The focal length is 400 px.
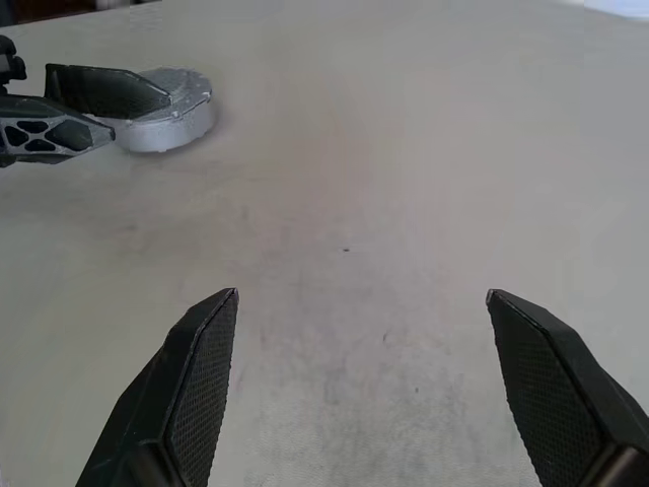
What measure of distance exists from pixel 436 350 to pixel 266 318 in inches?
3.35

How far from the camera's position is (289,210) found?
267mm

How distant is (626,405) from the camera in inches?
2.55

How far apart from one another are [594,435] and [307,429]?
0.122 metres

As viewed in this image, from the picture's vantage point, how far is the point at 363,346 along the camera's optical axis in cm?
19.1

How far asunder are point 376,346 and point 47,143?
177 millimetres

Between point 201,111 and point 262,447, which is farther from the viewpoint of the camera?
point 201,111

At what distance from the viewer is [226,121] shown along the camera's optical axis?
0.360 meters

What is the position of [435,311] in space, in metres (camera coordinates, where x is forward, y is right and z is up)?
(0.204, 0.058, -0.035)

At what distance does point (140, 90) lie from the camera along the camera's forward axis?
0.757 ft

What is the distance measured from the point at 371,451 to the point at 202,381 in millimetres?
108

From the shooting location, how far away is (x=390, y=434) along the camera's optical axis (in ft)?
0.530

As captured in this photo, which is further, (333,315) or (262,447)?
(333,315)

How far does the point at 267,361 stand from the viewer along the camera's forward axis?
0.614ft

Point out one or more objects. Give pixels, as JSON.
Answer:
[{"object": "flat round silver-grey disc", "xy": [166, 113]}]

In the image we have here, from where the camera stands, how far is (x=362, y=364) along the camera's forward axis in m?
0.184

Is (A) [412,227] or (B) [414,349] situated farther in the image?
(A) [412,227]

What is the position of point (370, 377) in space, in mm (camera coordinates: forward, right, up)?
(179, 22, -61)
